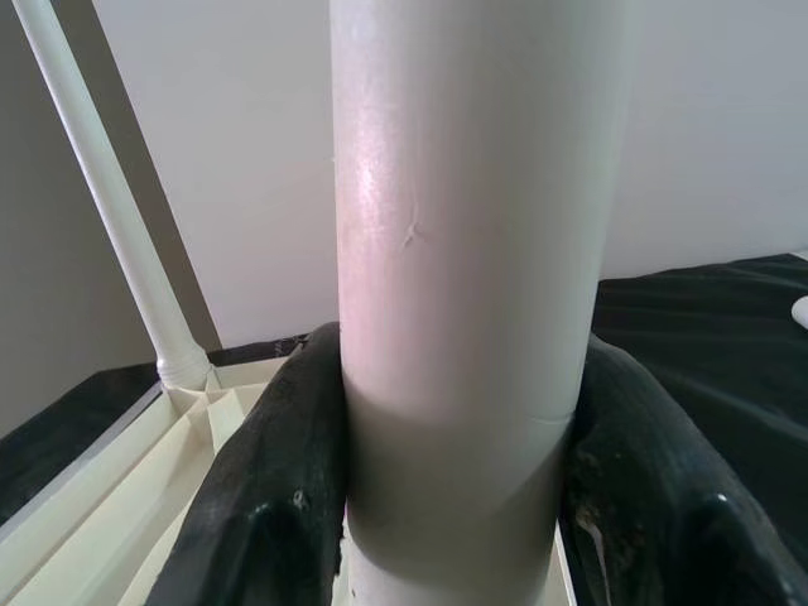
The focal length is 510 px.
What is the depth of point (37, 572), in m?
0.348
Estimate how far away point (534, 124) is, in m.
0.056
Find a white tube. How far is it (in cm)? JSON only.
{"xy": [477, 107], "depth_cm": 5.5}
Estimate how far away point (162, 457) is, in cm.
44.8
